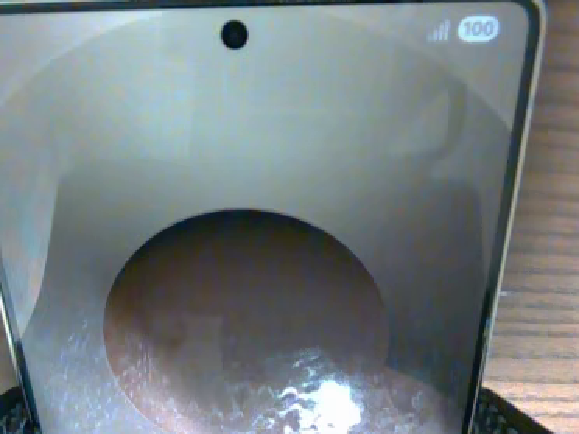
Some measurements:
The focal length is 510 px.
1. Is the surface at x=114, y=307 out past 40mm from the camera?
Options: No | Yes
Yes
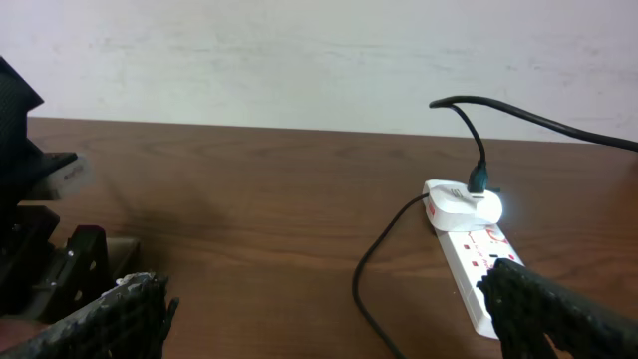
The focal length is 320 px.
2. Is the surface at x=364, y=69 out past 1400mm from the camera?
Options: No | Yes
No
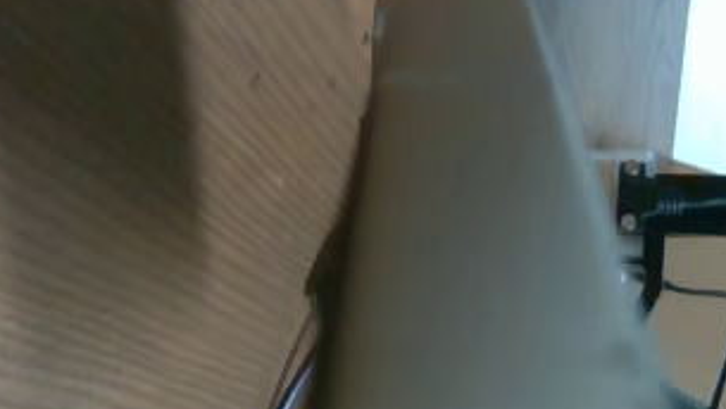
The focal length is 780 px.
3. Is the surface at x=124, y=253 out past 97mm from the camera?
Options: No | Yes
Yes
